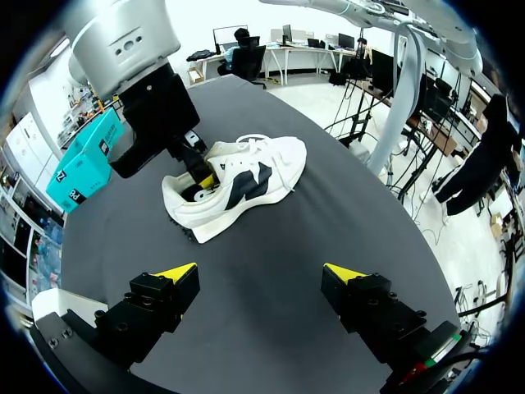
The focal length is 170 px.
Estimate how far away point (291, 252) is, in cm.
26.7
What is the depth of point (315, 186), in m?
0.337
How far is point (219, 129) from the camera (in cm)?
48.2
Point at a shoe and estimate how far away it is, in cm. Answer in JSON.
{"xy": [257, 171], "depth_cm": 26.9}
